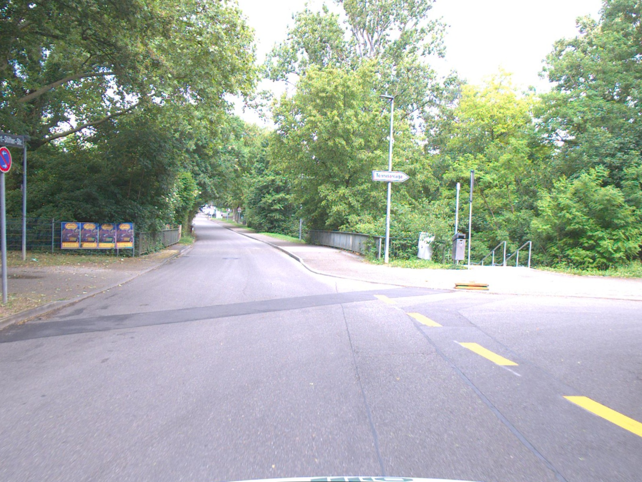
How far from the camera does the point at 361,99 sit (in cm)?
4290

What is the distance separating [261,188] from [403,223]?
53353mm

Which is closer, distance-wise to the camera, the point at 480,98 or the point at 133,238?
the point at 133,238

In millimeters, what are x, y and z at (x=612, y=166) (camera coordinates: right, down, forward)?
(13089, -3201, 28908)

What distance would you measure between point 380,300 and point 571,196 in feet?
55.0

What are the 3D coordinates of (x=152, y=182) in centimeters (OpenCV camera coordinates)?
(-740, -244, 2857)

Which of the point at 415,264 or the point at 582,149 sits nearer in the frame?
the point at 415,264

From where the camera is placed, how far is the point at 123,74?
1365 cm

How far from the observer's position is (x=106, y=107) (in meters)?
33.5

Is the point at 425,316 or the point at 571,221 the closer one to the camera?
the point at 425,316

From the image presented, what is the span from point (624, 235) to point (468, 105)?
24937mm

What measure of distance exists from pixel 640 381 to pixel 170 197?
24.8m

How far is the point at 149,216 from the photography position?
1125 inches

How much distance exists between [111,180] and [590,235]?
66.0ft

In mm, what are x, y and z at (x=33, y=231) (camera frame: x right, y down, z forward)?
(-11562, -343, 26184)

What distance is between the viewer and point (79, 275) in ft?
60.4

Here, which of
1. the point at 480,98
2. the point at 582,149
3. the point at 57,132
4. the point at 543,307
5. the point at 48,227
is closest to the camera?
the point at 543,307

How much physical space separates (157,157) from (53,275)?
31.9ft

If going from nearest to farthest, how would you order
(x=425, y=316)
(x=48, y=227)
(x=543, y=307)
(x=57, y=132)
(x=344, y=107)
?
(x=425, y=316), (x=543, y=307), (x=48, y=227), (x=57, y=132), (x=344, y=107)

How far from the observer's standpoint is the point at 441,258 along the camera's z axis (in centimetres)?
2464

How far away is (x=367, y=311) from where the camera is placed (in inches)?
475

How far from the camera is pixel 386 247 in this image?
26.5 m

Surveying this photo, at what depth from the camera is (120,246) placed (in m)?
27.1
